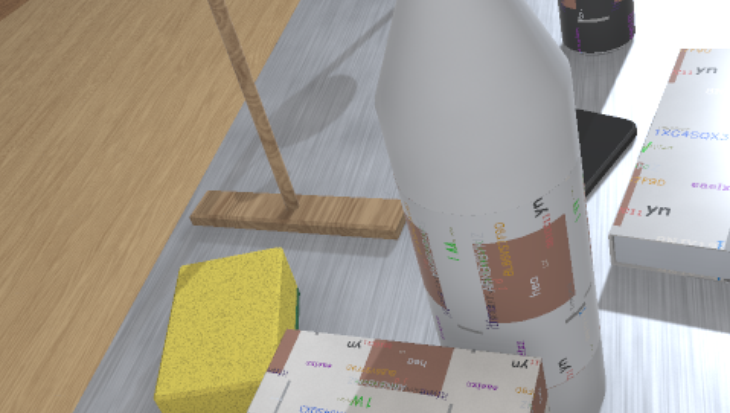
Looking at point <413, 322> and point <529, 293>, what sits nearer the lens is point <529, 293>.
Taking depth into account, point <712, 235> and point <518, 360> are 16.4 centimetres apart.
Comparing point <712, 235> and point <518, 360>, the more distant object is point <712, 235>.
